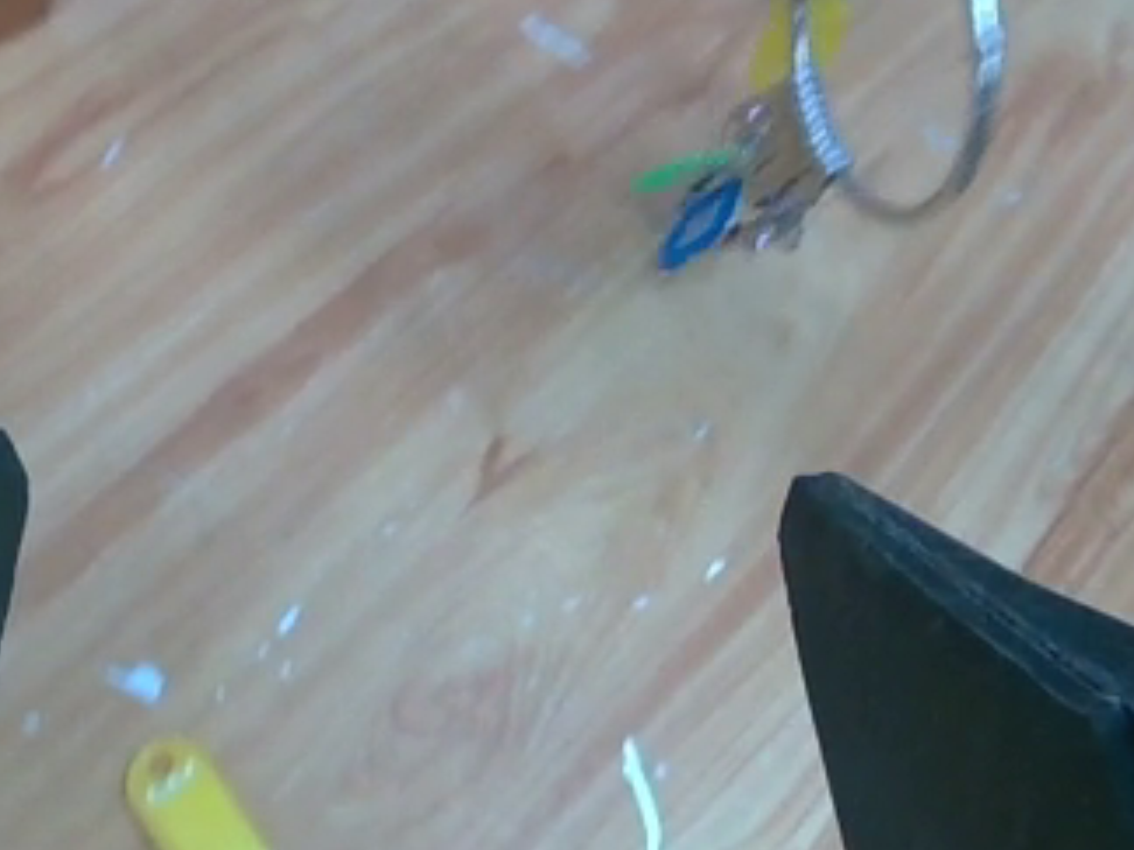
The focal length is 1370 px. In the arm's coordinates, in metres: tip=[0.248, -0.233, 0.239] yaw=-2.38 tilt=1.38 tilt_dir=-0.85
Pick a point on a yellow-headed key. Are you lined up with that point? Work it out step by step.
Yellow-headed key: at (187, 809)
Going straight down, the gripper lands at: (243, 809)
Error right in the image ≈ -0.015 m
Error up in the image ≈ -0.001 m
Image right, in the arm's axes = (cos(yaw), sin(yaw)) = (cos(-2.38), sin(-2.38)) = (-0.724, -0.690)
Image up, in the arm's axes = (-sin(yaw), cos(yaw)) = (0.690, -0.724)
Move = error right * image right + error up * image up = -0.015 * (-0.724, -0.690) + (-0.001) * (0.690, -0.724) = (0.010, 0.011) m
Target = tip + move = (0.248, -0.233) + (0.010, 0.011) = (0.258, -0.222) m
Distance to move = sqrt(0.010^2 + 0.011^2) = 0.015 m
Lined up (within 0.02 m)? 0.015 < 0.02, so yes
